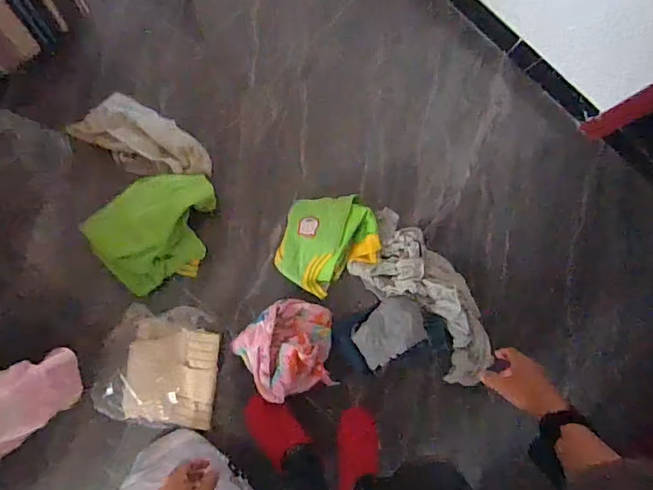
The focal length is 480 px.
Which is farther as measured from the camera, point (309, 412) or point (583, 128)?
point (583, 128)

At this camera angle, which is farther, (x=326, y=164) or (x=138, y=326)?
(x=326, y=164)

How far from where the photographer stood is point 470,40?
140.6cm

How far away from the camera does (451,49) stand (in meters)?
1.40

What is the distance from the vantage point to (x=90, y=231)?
3.972 ft

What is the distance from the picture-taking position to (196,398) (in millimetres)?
1200

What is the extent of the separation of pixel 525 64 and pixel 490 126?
0.673 feet

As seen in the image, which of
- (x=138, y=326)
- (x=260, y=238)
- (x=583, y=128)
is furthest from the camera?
(x=583, y=128)

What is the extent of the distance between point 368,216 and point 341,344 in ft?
1.13

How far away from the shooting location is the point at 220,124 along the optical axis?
1.33 m

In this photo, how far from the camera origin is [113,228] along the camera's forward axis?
3.982 feet

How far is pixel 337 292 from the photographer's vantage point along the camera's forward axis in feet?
4.20

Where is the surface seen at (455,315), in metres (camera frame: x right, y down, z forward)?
(0.341, 0.187, 1.262)

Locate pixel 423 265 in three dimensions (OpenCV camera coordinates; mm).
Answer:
(253, 55, 1248)

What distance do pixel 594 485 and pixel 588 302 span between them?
100.9cm

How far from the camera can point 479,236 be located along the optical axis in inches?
55.05

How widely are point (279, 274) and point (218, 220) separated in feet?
0.70

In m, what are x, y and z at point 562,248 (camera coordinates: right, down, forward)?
(0.715, 0.010, 1.429)

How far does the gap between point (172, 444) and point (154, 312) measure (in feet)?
1.05

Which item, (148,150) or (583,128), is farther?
(583,128)

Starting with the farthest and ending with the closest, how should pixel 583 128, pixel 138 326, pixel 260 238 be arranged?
pixel 583 128 > pixel 260 238 > pixel 138 326

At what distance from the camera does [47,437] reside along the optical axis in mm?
1387

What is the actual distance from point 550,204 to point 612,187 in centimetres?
17.8
